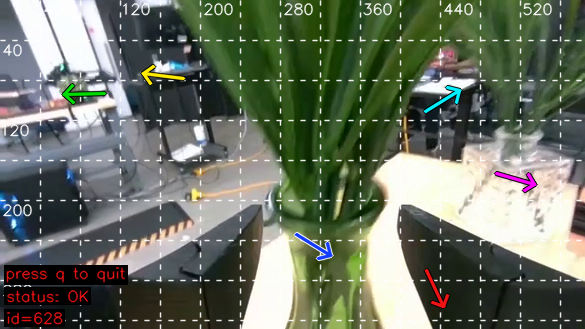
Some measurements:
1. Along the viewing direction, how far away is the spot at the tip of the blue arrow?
Depth: 0.10 meters.
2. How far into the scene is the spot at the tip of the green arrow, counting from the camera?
The camera is 2.50 meters from the spot at the tip of the green arrow.
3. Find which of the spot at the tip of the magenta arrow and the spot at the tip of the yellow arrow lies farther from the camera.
The farther one is the spot at the tip of the yellow arrow.
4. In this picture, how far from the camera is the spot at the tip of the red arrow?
The spot at the tip of the red arrow sits about 0.08 meters away.
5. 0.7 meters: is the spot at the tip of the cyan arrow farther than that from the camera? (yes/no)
Yes.
